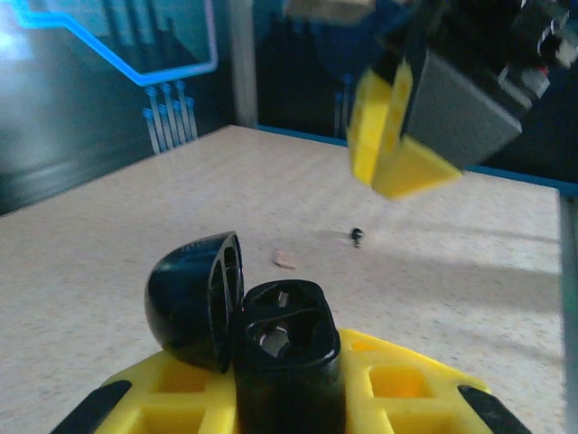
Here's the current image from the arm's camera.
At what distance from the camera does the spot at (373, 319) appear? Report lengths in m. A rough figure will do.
roughly 0.34 m
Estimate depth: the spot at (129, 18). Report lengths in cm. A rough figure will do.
roughly 62 cm
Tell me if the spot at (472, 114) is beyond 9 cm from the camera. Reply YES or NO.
YES
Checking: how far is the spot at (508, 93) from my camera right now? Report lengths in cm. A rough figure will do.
roughly 16 cm
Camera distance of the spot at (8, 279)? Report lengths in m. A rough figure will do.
roughly 0.40 m
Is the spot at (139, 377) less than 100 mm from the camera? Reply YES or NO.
YES
